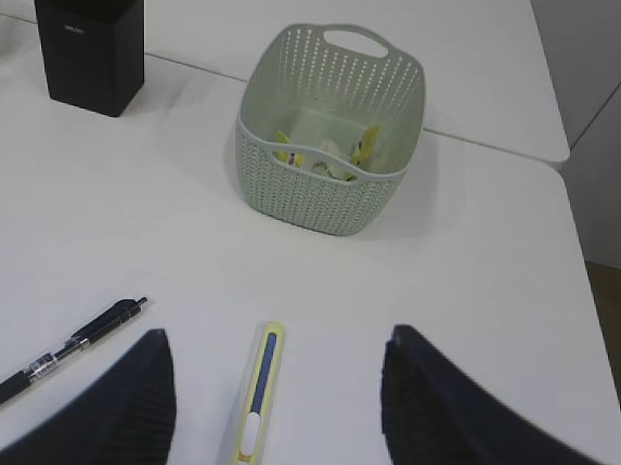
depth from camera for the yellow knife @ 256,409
approx. 35.4 cm
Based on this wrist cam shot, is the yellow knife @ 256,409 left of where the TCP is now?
yes
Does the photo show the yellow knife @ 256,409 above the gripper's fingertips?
no
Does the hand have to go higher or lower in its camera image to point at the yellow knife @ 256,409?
down
